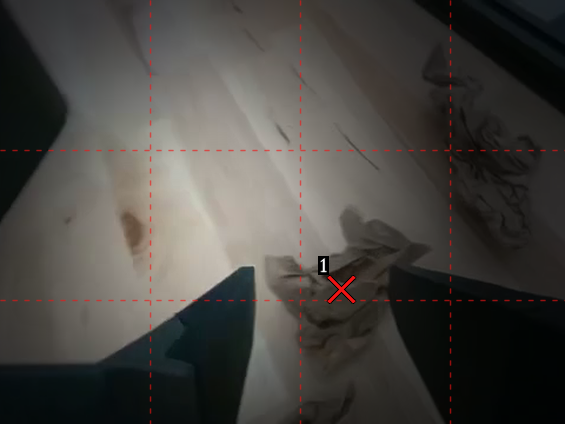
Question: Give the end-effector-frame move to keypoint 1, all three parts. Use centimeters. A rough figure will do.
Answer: right: 1 cm, then down: 2 cm, then forward: 3 cm

